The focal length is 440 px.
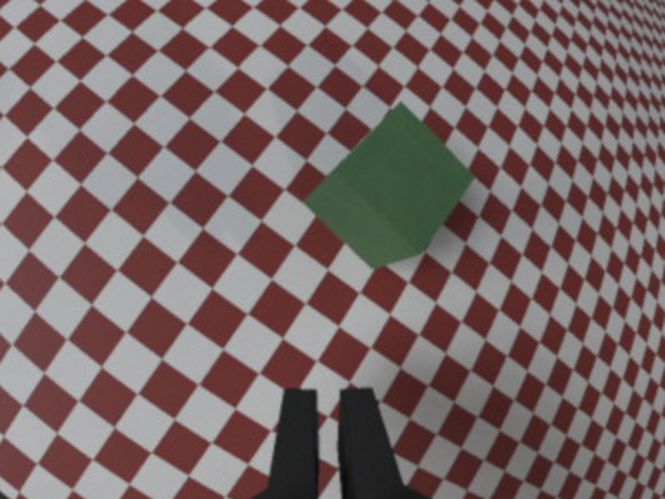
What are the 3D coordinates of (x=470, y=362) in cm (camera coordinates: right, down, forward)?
(5.8, 4.8, 17.7)

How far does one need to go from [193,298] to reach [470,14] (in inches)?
8.08

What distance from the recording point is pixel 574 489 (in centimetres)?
18.8

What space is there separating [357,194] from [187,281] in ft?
0.213

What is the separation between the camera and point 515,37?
0.224 metres

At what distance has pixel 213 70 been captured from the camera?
0.161m

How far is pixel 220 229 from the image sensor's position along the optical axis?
0.501 ft

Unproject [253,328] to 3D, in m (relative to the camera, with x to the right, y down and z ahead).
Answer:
(-0.027, 0.028, 0.151)

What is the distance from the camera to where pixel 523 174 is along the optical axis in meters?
0.205

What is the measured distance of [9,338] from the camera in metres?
0.121

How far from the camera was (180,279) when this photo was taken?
0.477 ft

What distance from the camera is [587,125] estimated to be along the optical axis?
23.2 centimetres

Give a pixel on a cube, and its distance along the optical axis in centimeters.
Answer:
(392, 191), 13.5 centimeters

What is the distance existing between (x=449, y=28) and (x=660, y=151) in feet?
0.651
